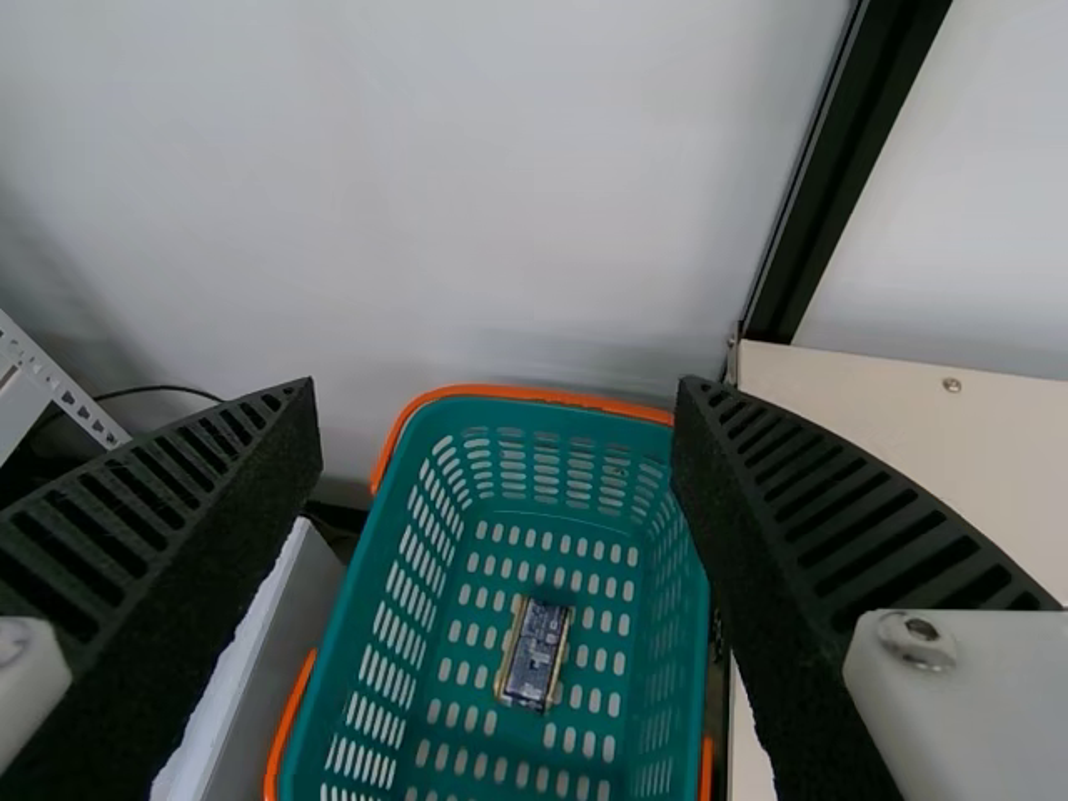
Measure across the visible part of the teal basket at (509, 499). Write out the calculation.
True size ≈ 26.3 cm
Edges: (340, 596), (707, 612)
Size in pixels = sqrt((707 - 340)^2 + (612 - 596)^2) = 367 px
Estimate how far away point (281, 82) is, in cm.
51.1
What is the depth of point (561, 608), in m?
0.613
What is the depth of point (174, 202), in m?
0.635
